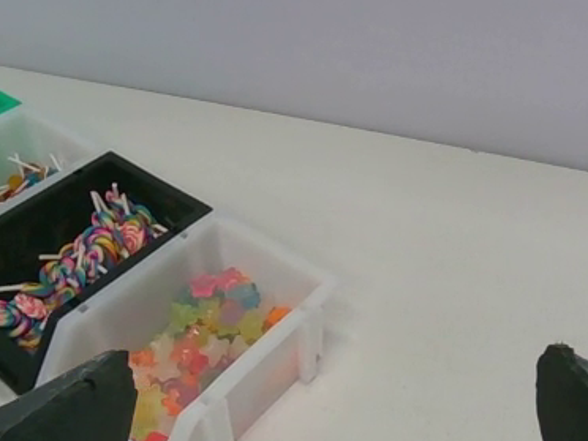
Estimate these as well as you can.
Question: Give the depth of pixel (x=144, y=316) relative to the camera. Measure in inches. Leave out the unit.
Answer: 19.2

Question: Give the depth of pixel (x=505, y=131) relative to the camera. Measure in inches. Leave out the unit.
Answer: 26.0

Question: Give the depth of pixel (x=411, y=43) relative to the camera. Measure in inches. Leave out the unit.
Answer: 25.1

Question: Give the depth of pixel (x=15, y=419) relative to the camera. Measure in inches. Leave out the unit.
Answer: 4.0

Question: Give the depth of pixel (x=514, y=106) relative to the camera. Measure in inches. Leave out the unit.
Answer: 25.2

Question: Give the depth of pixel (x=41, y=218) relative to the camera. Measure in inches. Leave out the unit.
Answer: 21.4

